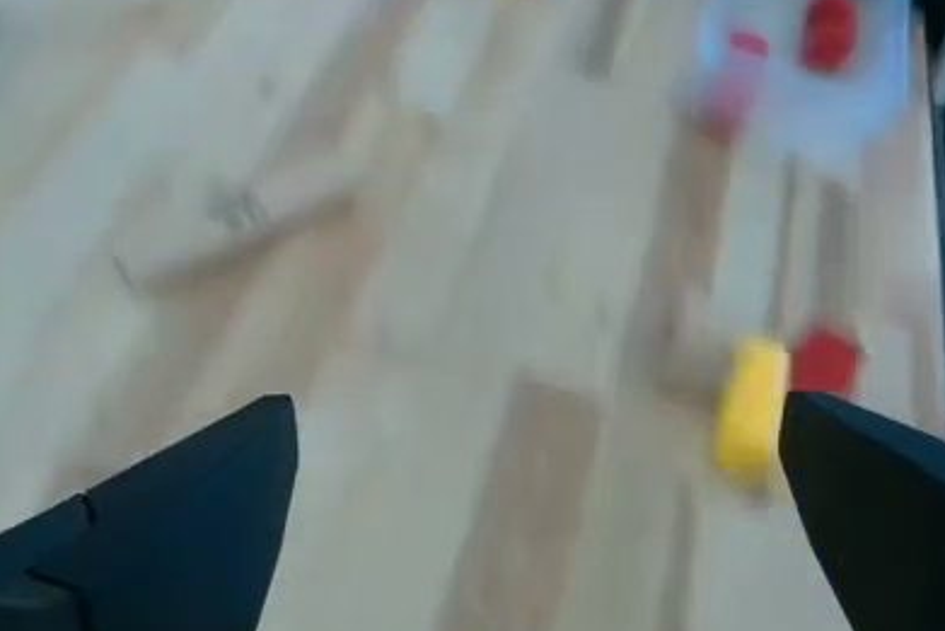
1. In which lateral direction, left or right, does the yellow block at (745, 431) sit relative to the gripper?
right
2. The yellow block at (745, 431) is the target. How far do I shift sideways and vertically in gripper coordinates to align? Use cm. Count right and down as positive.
12.0, 13.1
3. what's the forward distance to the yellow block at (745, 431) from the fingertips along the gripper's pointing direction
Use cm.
22.8
